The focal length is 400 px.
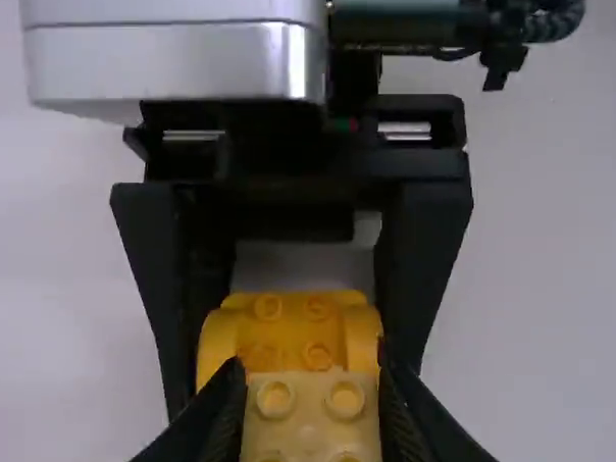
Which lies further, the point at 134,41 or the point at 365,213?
the point at 365,213

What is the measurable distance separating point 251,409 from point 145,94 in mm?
70

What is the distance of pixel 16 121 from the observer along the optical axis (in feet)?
0.728

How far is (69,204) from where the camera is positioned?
189 mm

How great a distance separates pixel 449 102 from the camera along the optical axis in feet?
0.383

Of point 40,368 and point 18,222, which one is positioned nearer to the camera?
point 40,368

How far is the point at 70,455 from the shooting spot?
13.1cm

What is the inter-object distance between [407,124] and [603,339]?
0.375 feet

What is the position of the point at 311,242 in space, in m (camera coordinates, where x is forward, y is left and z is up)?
(0.173, -0.002, -0.005)

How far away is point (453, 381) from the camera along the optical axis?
14.2 cm

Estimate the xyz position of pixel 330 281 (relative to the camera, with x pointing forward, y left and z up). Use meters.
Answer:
(0.164, -0.009, -0.021)

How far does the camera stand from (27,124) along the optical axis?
0.220 metres

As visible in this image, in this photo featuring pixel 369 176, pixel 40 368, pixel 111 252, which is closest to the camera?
pixel 369 176

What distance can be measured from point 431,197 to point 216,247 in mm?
79

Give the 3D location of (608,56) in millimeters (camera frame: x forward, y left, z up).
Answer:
(247, -189, 110)

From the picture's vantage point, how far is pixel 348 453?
0.085 m

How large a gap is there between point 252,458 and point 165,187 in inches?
2.86

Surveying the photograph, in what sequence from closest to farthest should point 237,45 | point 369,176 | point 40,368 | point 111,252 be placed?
1. point 237,45
2. point 369,176
3. point 40,368
4. point 111,252

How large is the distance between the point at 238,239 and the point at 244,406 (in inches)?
3.56

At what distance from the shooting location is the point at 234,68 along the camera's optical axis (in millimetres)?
61

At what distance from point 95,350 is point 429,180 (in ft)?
0.442

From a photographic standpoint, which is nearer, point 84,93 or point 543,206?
point 84,93

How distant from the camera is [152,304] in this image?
0.375ft
